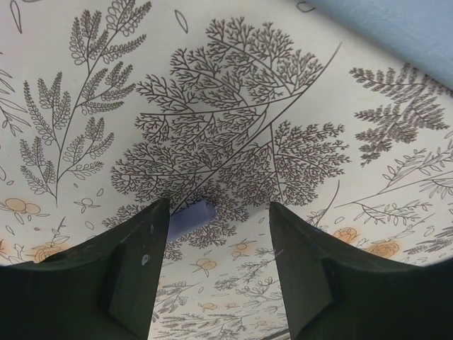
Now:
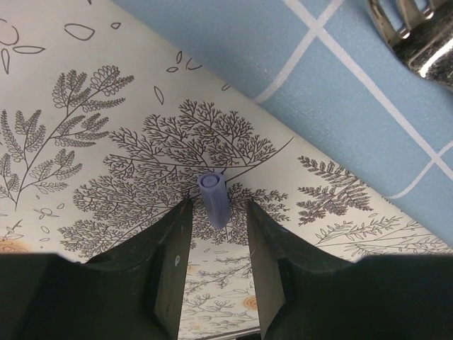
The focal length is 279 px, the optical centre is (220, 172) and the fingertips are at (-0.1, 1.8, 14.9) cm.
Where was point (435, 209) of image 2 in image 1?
out of view
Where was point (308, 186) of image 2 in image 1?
[367, 109]
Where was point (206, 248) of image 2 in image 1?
[260, 218]
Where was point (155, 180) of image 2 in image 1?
[193, 138]
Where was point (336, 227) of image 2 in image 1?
[406, 160]
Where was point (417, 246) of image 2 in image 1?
out of view
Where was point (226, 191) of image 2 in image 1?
[273, 136]
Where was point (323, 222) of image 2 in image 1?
[389, 155]
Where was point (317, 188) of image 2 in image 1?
[377, 109]
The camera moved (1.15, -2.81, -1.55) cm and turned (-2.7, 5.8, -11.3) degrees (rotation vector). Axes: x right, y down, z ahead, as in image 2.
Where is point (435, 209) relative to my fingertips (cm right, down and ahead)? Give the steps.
In image 1: out of view, so can't triangulate
Estimated depth ≈ 14.1 cm
Right of the camera = (x - centre x) * depth / focal length = (435 - 220) * 14.1 / 279 = 10.9 cm
Down from the camera = (y - centre y) * depth / focal length = (209 - 172) * 14.1 / 279 = 1.9 cm
From the fingertips = (right, down, depth) - fingertips = (10.9, 1.9, 14.1) - (-0.1, 1.8, 14.9) = (11.0, 0.1, -0.8) cm
Between the fingers? no
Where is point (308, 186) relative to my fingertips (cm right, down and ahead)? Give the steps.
In image 1: (367, 109)
Lens distortion: small
Corrected for the turn = (367, 109) rotated by (2.7, -5.8, 11.3) degrees = (344, 125)
Parallax in y = 125 - 186 = -61 px
Pixels from centre = 125 - 172 = -47 px
Depth = (focal length * move down - pixels from centre * move ahead) / parallax = (279 * (-2.81) - (-47) * (-1.55)) / (-61) = (-783.99 - 72.85) / (-61) = -856.84 / (-61) = 14.0 cm
Right of the camera = (x - centre x) * depth / focal length = (308 - 220) * 14.0 / 279 = 4.4 cm
Down from the camera = (y - centre y) * depth / focal length = (186 - 172) * 14.0 / 279 = 0.7 cm
From the fingertips = (right, down, depth) - fingertips = (4.4, 0.7, 14.0) - (-0.1, 1.8, 14.9) = (4.5, -1.1, -0.9) cm
Between the fingers? maybe
